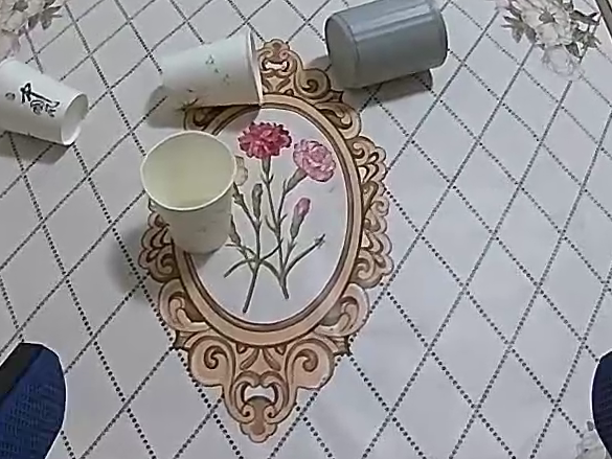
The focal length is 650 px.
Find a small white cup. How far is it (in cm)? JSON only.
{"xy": [212, 76], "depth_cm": 57.7}
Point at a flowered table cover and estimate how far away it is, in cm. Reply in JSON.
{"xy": [433, 260], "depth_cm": 53.7}
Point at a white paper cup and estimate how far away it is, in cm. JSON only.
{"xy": [188, 170], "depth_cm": 48.3}
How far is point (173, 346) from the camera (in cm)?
48.1
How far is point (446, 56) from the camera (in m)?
0.623
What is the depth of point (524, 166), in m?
0.600
